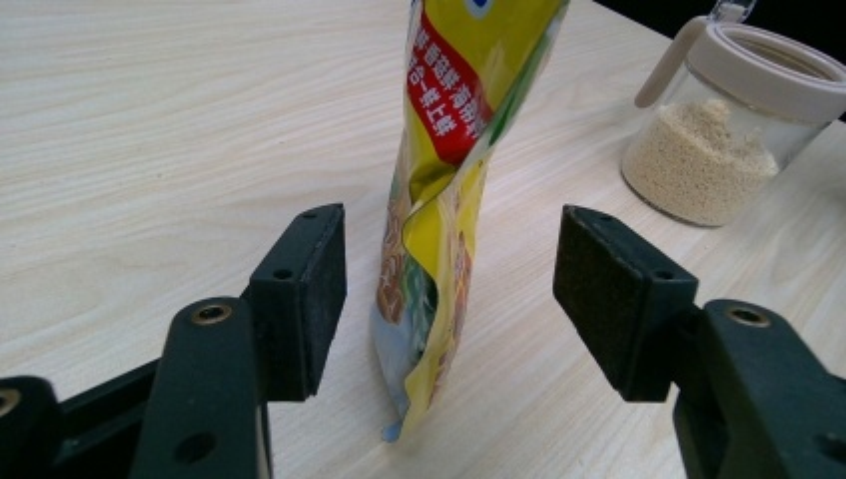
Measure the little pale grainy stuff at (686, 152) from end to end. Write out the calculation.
Real size: about 7.0 cm
Edges: (652, 122), (743, 202)
Size in pixels = sqrt((743 - 652)^2 + (202 - 122)^2) = 121 px
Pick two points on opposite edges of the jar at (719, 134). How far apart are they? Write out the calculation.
Real size: about 11.6 cm
Edges: (668, 211), (783, 39)
Size in pixels = sqrt((783 - 668)^2 + (211 - 39)^2) = 207 px
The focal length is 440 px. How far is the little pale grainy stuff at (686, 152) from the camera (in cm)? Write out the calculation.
Distance = focal length * real size / size in pixels = 440 * 7.0 / 121 = 25.5 cm
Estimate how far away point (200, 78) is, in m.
0.274
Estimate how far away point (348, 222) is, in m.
0.213
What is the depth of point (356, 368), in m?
0.162
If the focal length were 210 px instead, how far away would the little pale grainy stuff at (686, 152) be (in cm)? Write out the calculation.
Distance = focal length * real size / size in pixels = 210 * 7.0 / 121 = 12.1 cm
